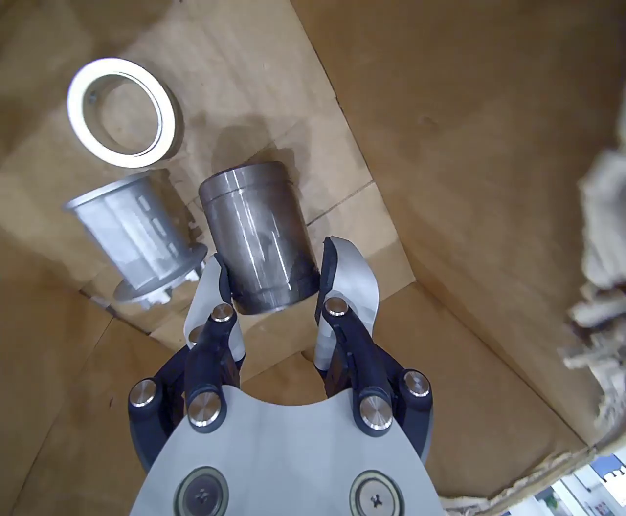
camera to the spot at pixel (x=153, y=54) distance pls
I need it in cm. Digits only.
10.8
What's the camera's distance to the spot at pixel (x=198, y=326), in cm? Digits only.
8.5
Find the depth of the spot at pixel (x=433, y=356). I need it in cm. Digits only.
16.7
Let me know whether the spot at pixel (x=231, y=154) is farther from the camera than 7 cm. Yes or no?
Yes.
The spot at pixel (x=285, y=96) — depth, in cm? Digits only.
13.0
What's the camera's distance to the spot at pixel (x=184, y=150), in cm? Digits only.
13.2
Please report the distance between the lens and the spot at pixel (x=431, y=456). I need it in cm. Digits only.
13.2
